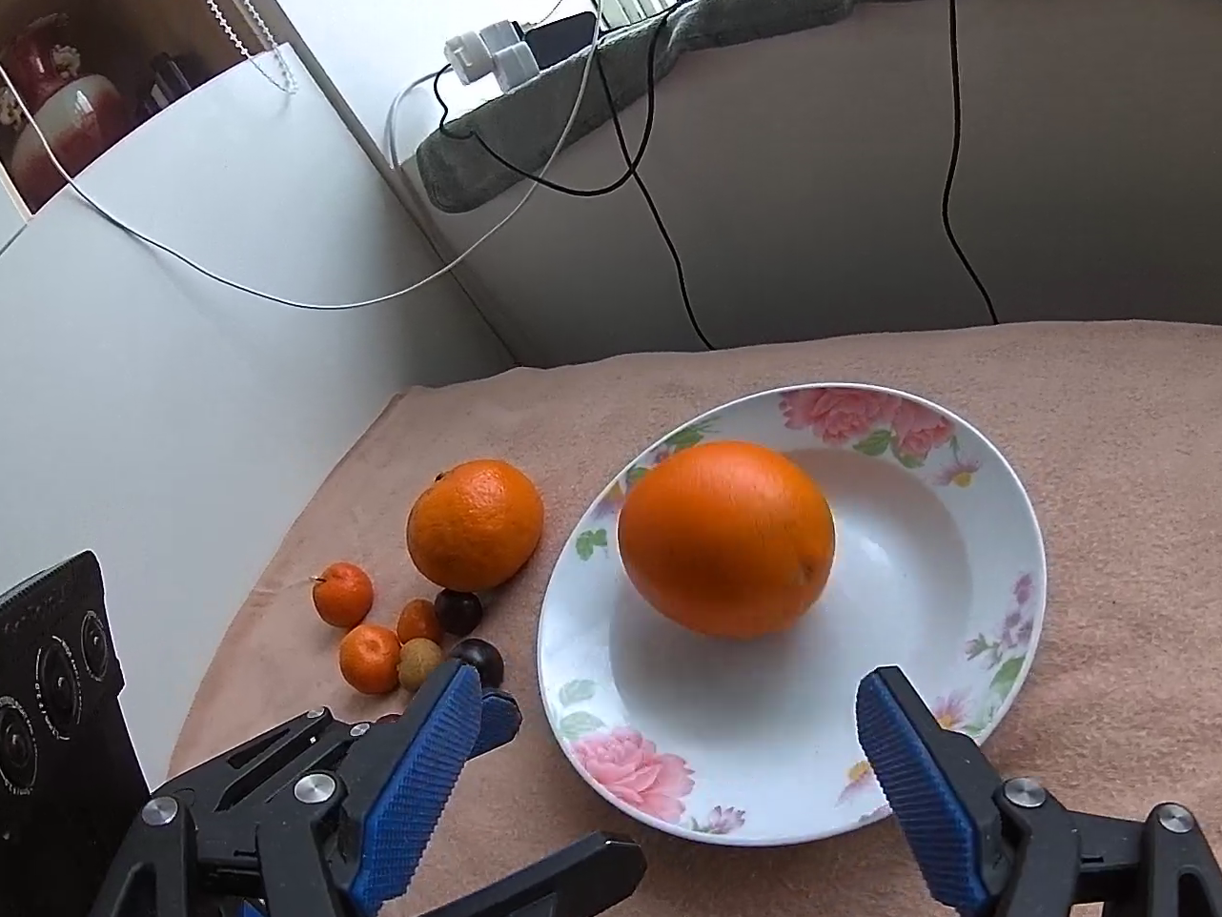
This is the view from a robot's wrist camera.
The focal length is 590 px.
Input: I'd like to know the width of the large orange at (726, 531). [cm] No need to be exact. Don't use digits.
Output: seven centimetres
Input: Checking: how far is the flowered plate at (721, 742) from my camera right now in cm? No need to be exact. Don't use digits.
Output: eighteen centimetres
Input: Range to the large orange at (726, 531) in cm? No need to be exact. Don't use digits.
Output: sixteen centimetres
